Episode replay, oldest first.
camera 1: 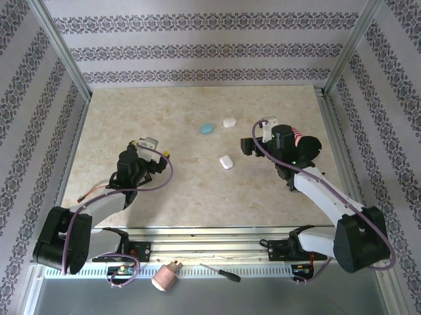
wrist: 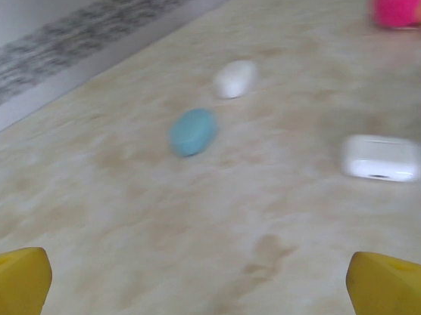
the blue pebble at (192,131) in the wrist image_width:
2.4 inches.
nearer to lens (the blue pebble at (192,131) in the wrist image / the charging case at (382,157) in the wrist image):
The charging case.
